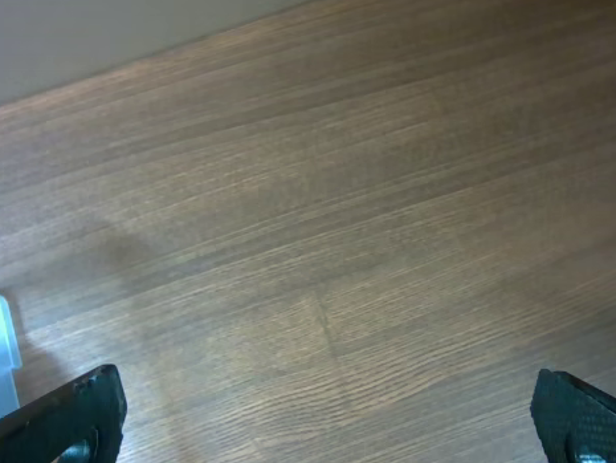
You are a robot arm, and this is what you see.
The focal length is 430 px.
Which one is less deep in the scene, point (171,101) or point (509,230)? point (509,230)
Which one is less deep in the scene, point (37,434) or point (406,386)? point (37,434)
Which one is less deep in the scene, point (338,124) or point (561,311)? point (561,311)
Range to point (209,231)? 37.4 centimeters
